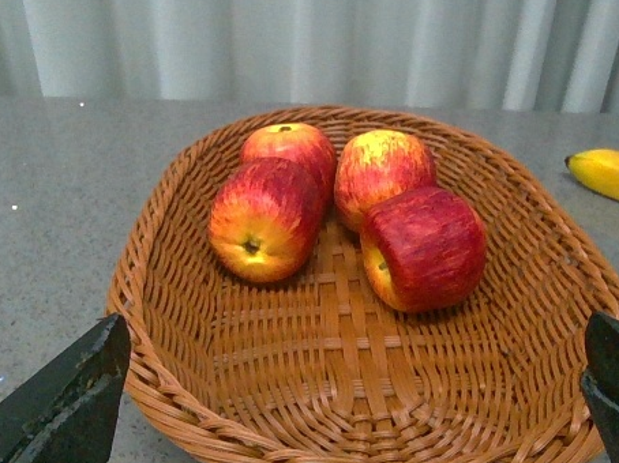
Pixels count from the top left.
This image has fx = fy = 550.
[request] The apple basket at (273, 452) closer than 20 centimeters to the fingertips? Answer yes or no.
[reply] yes
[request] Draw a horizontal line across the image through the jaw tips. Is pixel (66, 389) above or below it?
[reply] below
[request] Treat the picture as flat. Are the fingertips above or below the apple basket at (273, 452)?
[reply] above
